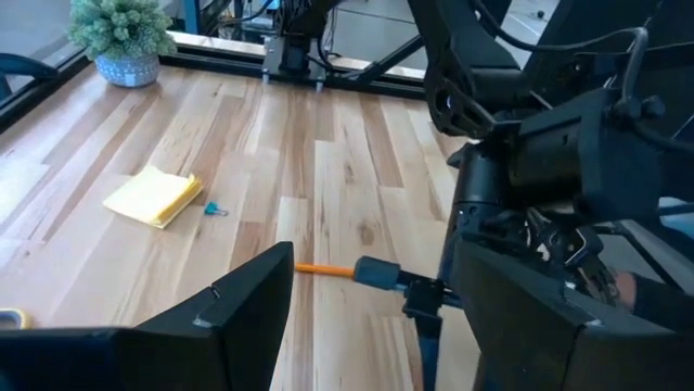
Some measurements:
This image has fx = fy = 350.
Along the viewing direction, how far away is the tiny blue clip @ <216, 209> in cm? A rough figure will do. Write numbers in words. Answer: Forty-two centimetres
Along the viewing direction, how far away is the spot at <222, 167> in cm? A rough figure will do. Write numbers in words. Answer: Forty-eight centimetres
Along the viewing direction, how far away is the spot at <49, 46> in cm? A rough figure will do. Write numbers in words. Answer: Two hundred thirty-two centimetres
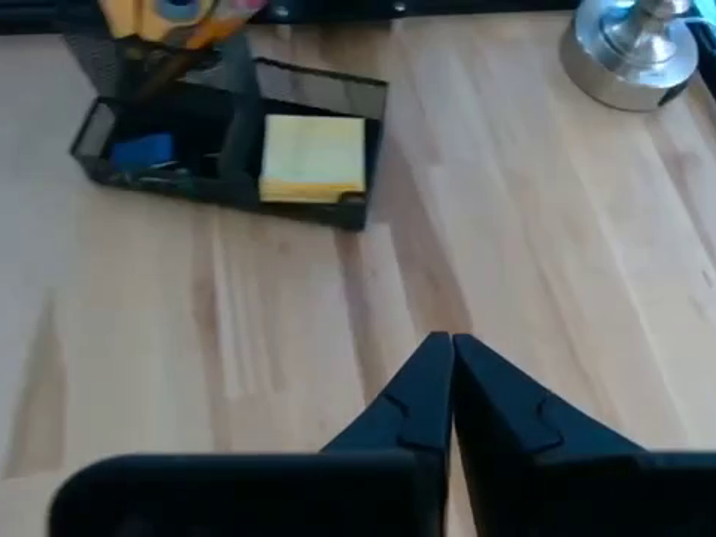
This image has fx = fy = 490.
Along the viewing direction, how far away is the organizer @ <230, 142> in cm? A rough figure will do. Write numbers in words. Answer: Thirty-four centimetres
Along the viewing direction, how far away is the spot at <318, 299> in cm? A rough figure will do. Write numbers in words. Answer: Thirty-five centimetres
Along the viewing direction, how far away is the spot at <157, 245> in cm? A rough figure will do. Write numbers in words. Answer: Thirty-six centimetres
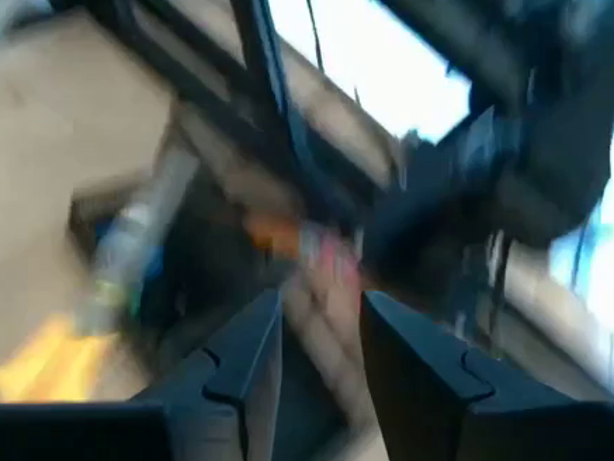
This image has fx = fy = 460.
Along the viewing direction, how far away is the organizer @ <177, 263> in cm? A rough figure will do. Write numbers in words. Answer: Twenty-eight centimetres
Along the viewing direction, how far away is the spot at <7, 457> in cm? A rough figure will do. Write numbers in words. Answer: Three centimetres
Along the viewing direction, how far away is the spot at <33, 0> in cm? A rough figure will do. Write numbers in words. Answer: Thirty-three centimetres
